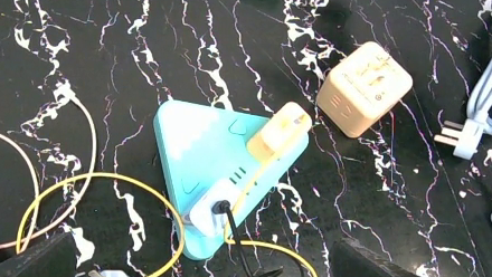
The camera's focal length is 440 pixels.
<question>Should a gripper that must stay clear of the triangular power strip avoid moving left from the yellow plug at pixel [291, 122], as seen by the camera?</question>
<answer>yes</answer>
<question>To move the triangular power strip onto the spot of the yellow plug by the shortest path, which way does it go in the image, left or right?</question>
<answer>right</answer>
